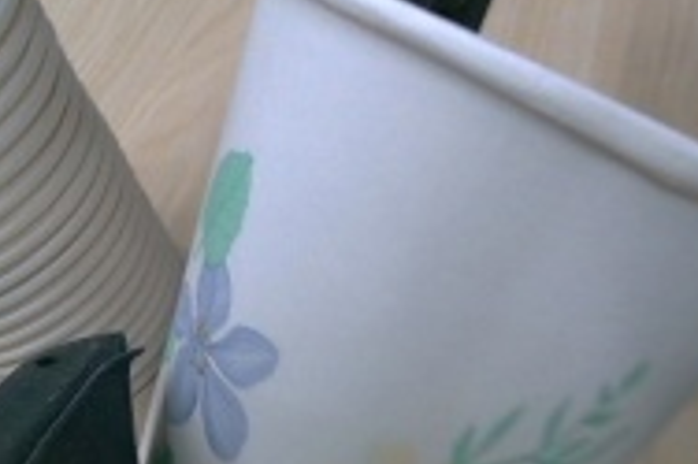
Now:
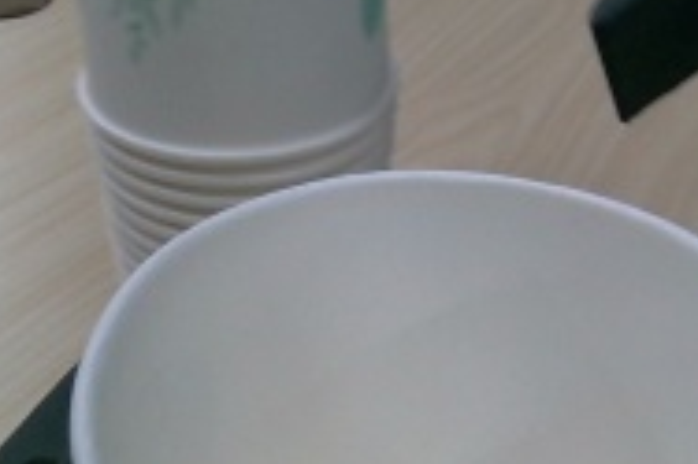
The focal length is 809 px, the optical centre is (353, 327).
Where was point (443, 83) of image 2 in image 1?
out of view
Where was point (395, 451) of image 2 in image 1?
hidden
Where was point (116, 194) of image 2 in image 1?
out of view
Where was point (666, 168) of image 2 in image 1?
out of view
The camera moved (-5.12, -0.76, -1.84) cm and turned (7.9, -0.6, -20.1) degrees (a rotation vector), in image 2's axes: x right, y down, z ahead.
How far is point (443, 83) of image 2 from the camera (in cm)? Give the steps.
Match in image 1: out of view, so can't triangulate
Depth by eye ~ 38.7 cm
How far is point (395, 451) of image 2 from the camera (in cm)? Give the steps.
Match in image 1: hidden, so can't triangulate
Depth by eye ~ 10.4 cm
